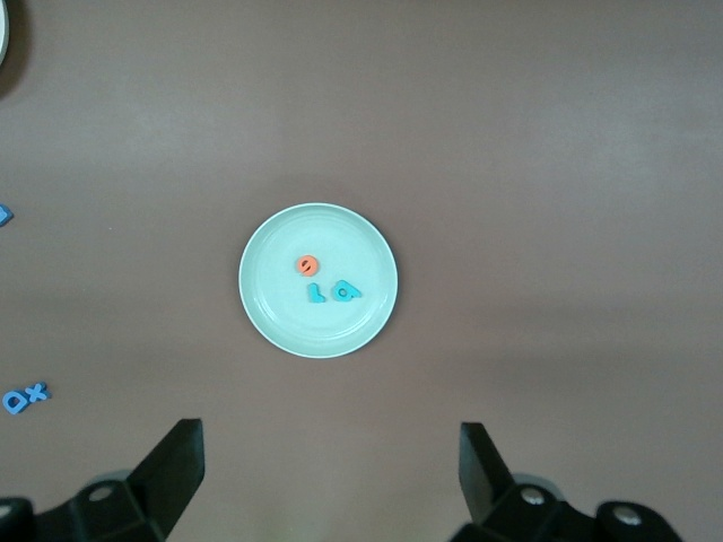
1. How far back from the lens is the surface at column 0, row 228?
57 centimeters
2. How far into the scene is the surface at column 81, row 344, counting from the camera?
59 centimeters
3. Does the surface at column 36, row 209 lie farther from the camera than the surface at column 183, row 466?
yep
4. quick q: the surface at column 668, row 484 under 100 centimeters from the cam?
yep
